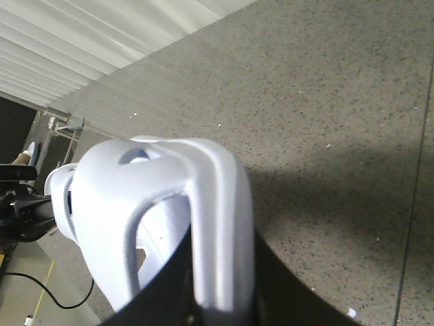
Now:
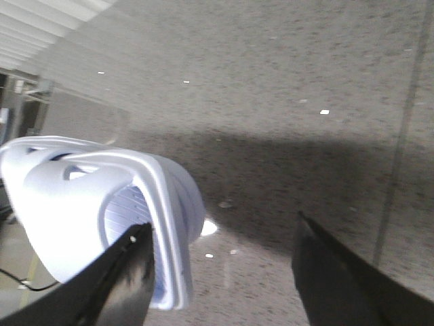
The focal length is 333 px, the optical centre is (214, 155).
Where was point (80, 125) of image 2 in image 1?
hidden
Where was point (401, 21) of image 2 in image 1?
[408, 85]
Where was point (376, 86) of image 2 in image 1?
[390, 136]
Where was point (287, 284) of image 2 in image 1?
hidden
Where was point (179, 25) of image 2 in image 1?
[212, 77]
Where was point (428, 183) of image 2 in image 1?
out of view
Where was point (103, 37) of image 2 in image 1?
[137, 83]
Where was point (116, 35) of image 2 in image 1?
[151, 82]
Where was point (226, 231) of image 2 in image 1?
hidden
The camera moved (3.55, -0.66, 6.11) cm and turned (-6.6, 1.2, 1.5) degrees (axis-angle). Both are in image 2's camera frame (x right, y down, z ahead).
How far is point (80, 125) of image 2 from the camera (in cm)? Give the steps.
Same point in image 1: hidden, so can't triangulate
Depth ≈ 81.0 cm
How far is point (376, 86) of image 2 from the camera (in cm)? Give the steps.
Same point in image 1: (390, 136)
Lens distortion: small
Corrected for the turn = (390, 136) rotated by (6.6, -1.2, -1.5) degrees = (383, 93)
Shift in x = 383 - 376 = 7 px, too small to triangulate
Depth ≈ 27.2 cm
